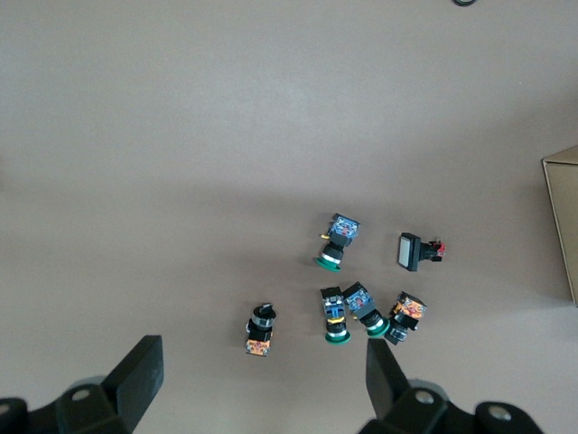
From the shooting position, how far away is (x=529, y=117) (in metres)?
0.492

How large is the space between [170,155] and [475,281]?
1.633 feet

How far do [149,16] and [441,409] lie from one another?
529mm

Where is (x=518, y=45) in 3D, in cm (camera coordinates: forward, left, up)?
(47.2, -31.0, 23.6)

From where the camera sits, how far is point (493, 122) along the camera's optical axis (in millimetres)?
492

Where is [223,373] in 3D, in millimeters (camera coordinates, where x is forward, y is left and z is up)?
(567, 110, -253)

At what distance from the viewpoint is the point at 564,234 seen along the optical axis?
1.688ft

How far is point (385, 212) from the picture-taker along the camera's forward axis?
0.516 m

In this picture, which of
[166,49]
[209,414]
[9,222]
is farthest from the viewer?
[209,414]

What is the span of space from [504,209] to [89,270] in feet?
2.068

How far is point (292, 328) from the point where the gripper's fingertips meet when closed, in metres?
0.405

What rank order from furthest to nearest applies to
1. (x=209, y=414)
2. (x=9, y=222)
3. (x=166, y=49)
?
1. (x=209, y=414)
2. (x=9, y=222)
3. (x=166, y=49)

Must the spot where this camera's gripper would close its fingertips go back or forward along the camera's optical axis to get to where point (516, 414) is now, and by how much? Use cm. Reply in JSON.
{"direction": "back", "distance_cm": 7.0}

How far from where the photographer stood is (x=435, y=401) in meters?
0.102

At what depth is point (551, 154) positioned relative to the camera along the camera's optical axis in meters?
0.503

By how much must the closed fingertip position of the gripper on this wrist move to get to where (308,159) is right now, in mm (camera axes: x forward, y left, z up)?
(334, -35, 143)

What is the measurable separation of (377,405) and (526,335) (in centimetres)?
57.6

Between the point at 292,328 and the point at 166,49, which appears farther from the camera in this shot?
the point at 292,328

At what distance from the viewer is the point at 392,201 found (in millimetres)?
513

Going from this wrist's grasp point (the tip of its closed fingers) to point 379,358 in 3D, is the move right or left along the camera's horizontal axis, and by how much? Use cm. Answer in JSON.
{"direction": "right", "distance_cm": 4.3}

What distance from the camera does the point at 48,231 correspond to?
510mm

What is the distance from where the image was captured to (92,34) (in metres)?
0.457

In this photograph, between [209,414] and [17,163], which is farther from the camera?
[209,414]

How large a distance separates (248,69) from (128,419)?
0.444 metres

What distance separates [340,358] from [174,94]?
471 mm

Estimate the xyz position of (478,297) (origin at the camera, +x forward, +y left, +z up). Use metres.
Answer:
(0.548, -0.295, -0.124)

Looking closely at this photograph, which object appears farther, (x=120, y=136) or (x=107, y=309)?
(x=107, y=309)
